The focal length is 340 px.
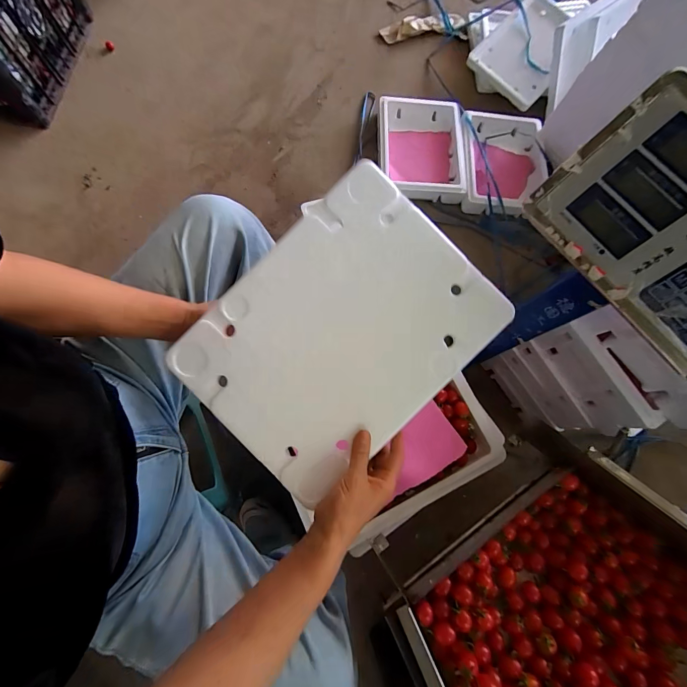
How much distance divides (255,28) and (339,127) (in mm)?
569

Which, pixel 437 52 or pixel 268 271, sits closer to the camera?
pixel 268 271

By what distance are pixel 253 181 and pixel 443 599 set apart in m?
1.08

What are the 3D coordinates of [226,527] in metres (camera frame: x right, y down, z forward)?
(-0.165, 0.260, 0.475)

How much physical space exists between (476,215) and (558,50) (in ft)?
1.83

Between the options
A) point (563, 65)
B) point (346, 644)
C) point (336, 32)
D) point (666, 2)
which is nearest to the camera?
point (346, 644)

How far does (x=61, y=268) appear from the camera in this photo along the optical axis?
1.230 feet

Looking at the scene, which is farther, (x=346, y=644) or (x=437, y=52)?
(x=437, y=52)

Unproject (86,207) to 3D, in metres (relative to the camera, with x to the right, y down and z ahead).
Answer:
(-0.720, -0.381, 0.939)

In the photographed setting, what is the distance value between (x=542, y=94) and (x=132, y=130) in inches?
51.96

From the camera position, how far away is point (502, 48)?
3.598 ft

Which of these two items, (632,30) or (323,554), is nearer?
(323,554)

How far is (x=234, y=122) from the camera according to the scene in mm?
1063

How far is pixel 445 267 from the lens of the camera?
40.1cm

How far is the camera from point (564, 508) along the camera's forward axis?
475mm

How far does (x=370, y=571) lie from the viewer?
77.0cm

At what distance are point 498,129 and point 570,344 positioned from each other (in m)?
0.84

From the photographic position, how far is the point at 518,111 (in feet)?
3.62

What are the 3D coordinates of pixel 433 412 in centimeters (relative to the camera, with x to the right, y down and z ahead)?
(15.0, 11.5, 56.0)

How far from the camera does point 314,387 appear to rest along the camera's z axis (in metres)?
0.40

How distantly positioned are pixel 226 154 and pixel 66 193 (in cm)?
45.8

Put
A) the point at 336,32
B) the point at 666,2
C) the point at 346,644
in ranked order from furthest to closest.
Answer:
1. the point at 336,32
2. the point at 666,2
3. the point at 346,644

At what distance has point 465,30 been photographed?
1215mm
